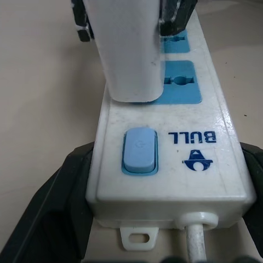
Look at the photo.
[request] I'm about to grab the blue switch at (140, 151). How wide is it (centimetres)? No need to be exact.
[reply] 1 centimeter
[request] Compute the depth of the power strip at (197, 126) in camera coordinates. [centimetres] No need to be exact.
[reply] 9 centimeters
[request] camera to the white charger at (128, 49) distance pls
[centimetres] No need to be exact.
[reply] 7 centimeters
